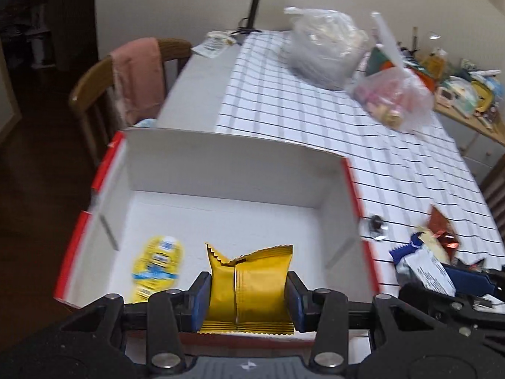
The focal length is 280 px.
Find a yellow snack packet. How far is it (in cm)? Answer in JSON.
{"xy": [247, 300], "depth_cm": 13.5}
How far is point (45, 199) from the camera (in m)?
1.136
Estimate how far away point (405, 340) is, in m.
0.061
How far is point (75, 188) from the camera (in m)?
1.212
